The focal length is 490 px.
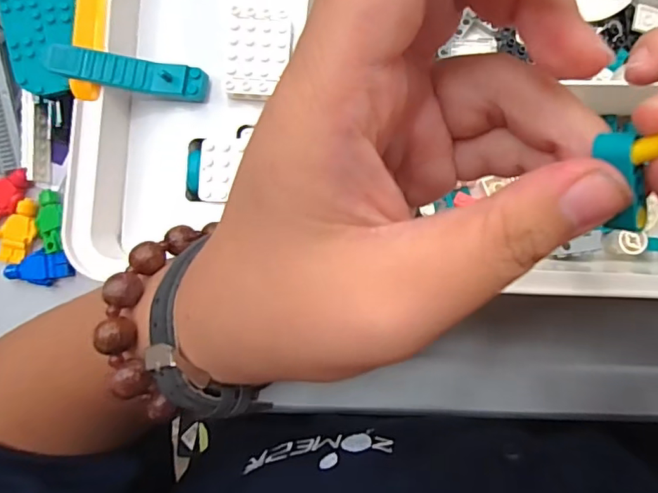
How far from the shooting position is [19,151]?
33.3cm

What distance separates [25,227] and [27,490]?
0.576 ft

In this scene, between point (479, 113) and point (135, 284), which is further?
point (135, 284)

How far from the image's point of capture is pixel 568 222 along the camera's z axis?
9.5 cm

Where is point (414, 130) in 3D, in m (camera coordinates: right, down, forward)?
(0.021, -0.028, 0.116)

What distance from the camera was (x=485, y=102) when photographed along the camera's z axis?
0.111 m

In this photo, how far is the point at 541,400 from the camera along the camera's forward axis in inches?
11.66

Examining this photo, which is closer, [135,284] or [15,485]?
[135,284]

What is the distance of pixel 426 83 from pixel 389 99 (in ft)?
0.079

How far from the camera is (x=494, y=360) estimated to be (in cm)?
30.1

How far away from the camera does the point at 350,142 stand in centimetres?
9.4

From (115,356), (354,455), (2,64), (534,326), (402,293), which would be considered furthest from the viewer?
(2,64)

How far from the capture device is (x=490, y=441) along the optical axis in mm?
246

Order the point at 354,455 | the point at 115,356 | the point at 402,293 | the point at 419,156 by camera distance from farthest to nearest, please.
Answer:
1. the point at 354,455
2. the point at 115,356
3. the point at 419,156
4. the point at 402,293

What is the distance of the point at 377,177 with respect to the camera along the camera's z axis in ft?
0.322

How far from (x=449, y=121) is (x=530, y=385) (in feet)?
0.766

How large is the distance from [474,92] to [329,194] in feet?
0.147

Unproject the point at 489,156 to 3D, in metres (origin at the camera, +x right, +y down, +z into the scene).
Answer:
(0.042, -0.023, 0.120)

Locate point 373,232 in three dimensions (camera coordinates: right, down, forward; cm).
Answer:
(1.0, -0.3, 10.1)

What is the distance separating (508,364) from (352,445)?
127 mm

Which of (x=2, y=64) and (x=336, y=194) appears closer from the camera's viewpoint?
(x=336, y=194)

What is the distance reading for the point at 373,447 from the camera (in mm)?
221

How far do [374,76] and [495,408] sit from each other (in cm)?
26.5
